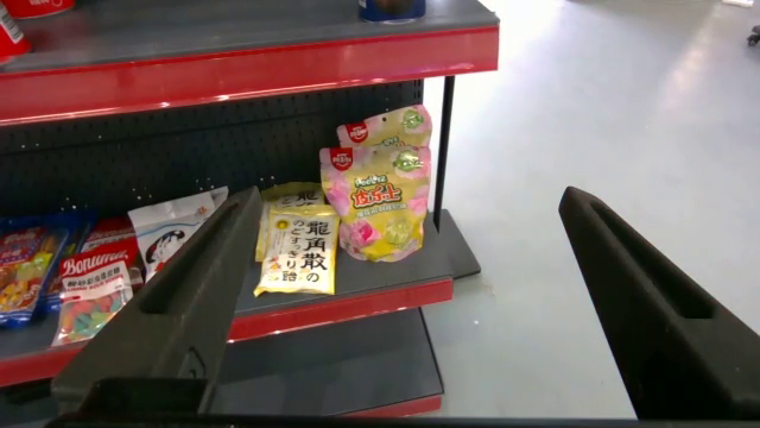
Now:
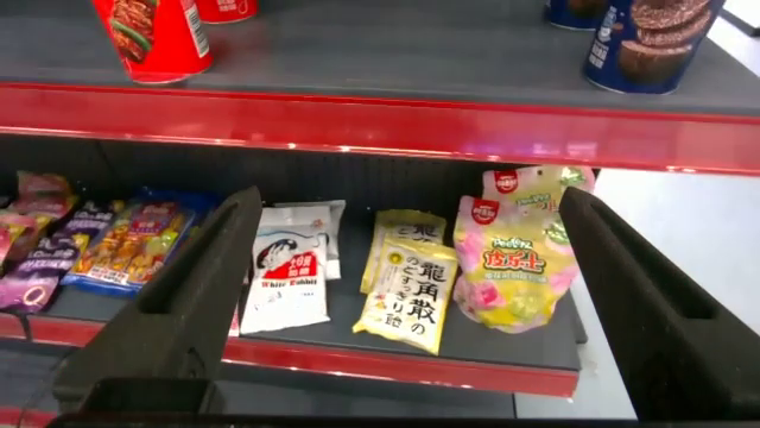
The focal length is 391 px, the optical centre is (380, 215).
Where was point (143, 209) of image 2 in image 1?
[4, 240]
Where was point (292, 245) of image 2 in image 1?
[180, 235]
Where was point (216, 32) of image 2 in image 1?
[32, 25]
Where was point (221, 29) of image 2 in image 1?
[37, 22]
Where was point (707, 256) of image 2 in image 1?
[559, 180]
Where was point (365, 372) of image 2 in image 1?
[274, 329]
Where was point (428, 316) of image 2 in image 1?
[319, 265]
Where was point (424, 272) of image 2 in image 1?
[311, 230]
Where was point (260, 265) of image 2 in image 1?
[150, 260]
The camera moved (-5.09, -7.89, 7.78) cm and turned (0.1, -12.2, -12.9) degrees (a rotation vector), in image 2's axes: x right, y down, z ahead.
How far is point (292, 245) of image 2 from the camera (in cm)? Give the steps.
In image 1: (180, 235)
Lens distortion: small
Corrected for the turn = (180, 235) rotated by (-0.1, 12.2, 12.9) degrees = (276, 201)
Shift in y = 201 - 245 = -44 px
Pixels from centre = 201 - 215 = -14 px
Depth = (focal length * move down - pixels from centre * move ahead) / shift = (391 * (-7.89) - (-14) * 7.78) / (-44) = (-3084.99 - (-108.92)) / (-44) = -2976.07 / (-44) = 67.6 cm
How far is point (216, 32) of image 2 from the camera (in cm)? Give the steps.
In image 1: (32, 25)
Lens distortion: small
Corrected for the turn = (32, 25) rotated by (-0.1, 12.2, 12.9) degrees = (200, -4)
Shift in y = -4 - 32 = -36 px
Pixels from centre = -4 - 215 = -219 px
Depth = (focal length * move down - pixels from centre * move ahead) / shift = (391 * (-7.89) - (-219) * 7.78) / (-36) = (-3084.99 - (-1703.82)) / (-36) = -1381.17 / (-36) = 38.4 cm
